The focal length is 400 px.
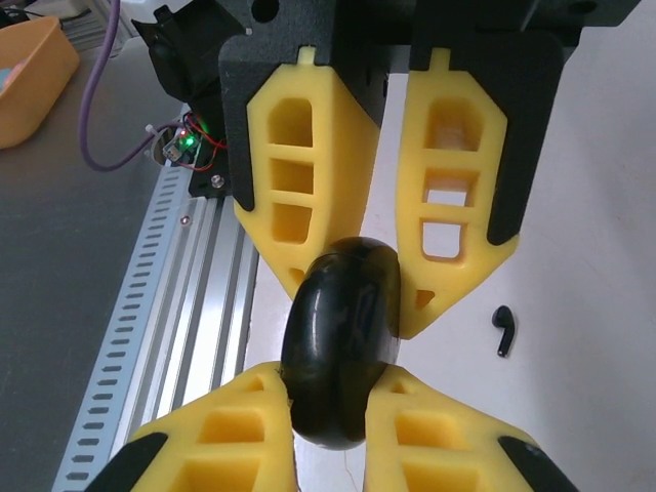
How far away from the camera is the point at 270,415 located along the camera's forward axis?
0.069 meters

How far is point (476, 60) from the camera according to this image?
72 mm

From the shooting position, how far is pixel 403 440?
0.226ft

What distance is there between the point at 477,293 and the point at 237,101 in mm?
244

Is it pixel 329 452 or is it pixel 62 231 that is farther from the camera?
pixel 62 231

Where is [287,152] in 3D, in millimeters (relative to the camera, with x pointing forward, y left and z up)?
(90, 8, 21)

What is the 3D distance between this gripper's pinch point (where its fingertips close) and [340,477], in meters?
0.184

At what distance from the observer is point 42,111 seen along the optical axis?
57.9 centimetres

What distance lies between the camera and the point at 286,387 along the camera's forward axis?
8.0 cm

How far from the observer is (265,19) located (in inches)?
3.29

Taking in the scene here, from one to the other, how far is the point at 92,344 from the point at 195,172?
7.58 inches

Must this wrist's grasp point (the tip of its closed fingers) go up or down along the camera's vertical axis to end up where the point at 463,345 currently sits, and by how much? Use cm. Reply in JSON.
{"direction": "down", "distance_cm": 3.4}

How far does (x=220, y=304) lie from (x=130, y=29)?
0.582 metres

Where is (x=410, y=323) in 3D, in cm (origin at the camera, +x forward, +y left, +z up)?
(9.6, -2.1, -1.9)

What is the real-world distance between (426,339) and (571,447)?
99 millimetres

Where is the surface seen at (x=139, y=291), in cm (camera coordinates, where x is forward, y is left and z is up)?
(36.5, 16.9, -4.3)

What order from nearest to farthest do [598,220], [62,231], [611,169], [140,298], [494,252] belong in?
[494,252], [598,220], [611,169], [140,298], [62,231]

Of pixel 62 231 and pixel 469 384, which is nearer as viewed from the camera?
pixel 469 384

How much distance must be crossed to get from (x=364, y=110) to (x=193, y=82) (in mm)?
311

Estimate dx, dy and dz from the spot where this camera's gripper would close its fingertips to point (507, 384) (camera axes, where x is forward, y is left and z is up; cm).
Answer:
(15.4, -11.2, -5.3)

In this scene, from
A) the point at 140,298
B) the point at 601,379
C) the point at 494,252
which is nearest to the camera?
the point at 494,252

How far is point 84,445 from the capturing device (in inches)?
11.66

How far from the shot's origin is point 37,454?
0.992 feet

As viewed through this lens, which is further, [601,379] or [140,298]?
[140,298]

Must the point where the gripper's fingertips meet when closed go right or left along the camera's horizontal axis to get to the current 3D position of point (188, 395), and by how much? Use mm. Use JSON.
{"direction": "left", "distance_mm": 104}

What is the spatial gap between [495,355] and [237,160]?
0.230 metres

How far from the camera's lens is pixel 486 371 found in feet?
0.838
